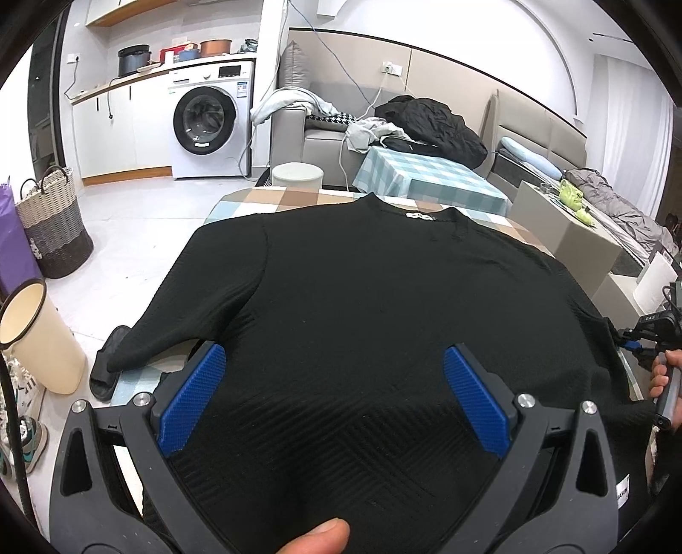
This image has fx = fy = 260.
- the point at (296,300) depth (from camera): 330 mm
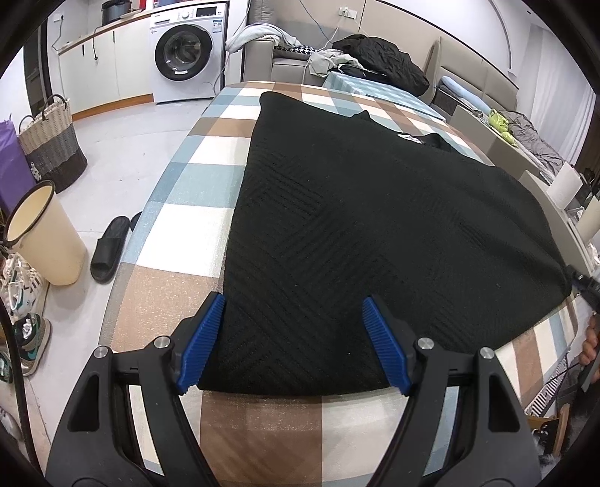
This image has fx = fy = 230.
- the point at (152,81) depth (from camera): 1559 mm
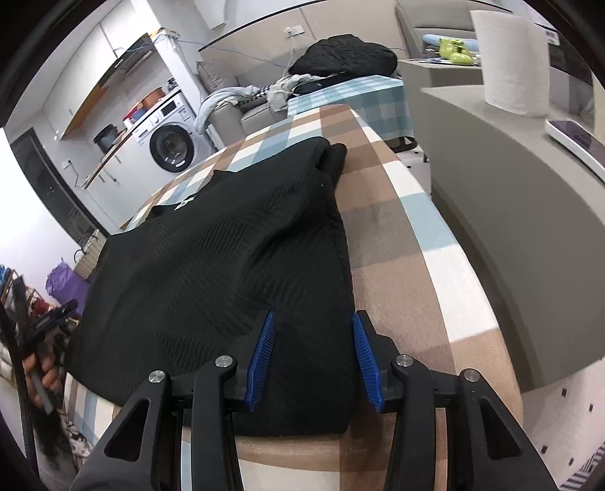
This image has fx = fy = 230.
- the point at (192,101) depth (from camera): 1573 mm
